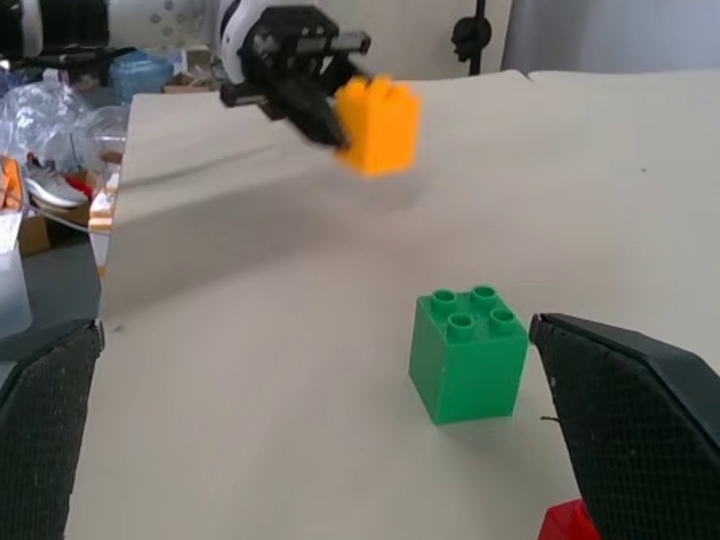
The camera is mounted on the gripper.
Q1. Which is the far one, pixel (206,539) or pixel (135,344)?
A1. Out of pixel (206,539) and pixel (135,344), the one further from the camera is pixel (135,344).

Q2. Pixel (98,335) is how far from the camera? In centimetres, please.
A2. The depth of pixel (98,335) is 10.0 cm.

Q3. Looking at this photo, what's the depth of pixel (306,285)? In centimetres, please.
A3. Pixel (306,285) is at a depth of 32.1 cm.

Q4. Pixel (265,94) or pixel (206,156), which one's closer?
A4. Of pixel (206,156) and pixel (265,94), the shallower in depth is pixel (265,94).

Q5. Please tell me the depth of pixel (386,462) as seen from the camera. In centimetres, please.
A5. Pixel (386,462) sits 22.6 cm from the camera.

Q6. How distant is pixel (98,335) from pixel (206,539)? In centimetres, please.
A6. distance from pixel (206,539) to pixel (98,335) is roughly 11.6 cm

